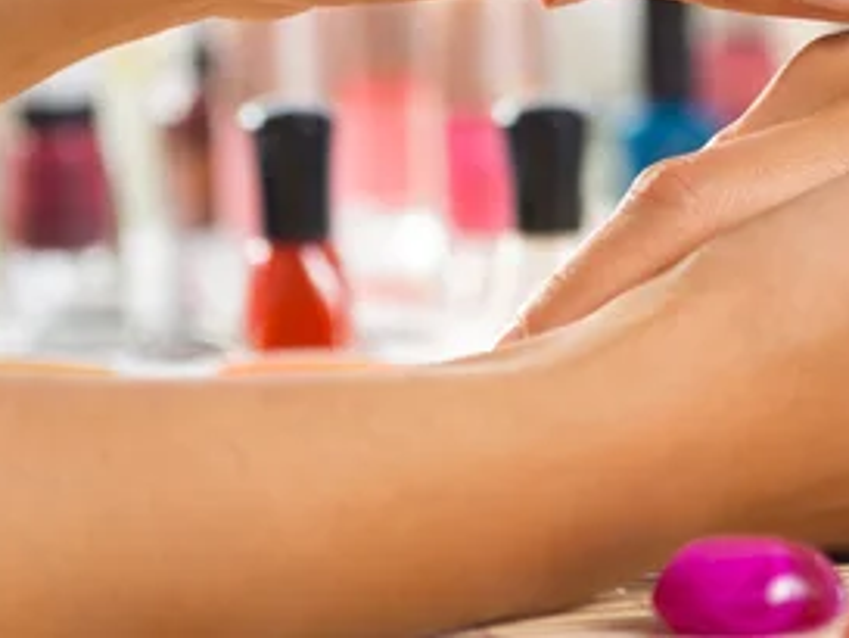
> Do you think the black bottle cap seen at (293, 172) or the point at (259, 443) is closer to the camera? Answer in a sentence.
Depth-wise, of the black bottle cap seen at (293, 172) and the point at (259, 443), the nearer is the point at (259, 443).
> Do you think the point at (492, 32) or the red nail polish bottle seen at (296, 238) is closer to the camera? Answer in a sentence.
Depth-wise, of the point at (492, 32) and the red nail polish bottle seen at (296, 238), the nearer is the red nail polish bottle seen at (296, 238).
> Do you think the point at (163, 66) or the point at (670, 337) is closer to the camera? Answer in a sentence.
Depth-wise, of the point at (163, 66) and the point at (670, 337), the nearer is the point at (670, 337).
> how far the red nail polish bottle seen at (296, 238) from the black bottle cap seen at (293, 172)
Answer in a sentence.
The actual distance between the red nail polish bottle seen at (296, 238) and the black bottle cap seen at (293, 172) is close to 0.02 metres.
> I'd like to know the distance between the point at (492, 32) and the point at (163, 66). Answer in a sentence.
The segment joining the point at (492, 32) and the point at (163, 66) has a length of 0.17 metres.
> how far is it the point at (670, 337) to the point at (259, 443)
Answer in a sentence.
Going straight from the point at (670, 337) to the point at (259, 443) covers 0.07 metres.
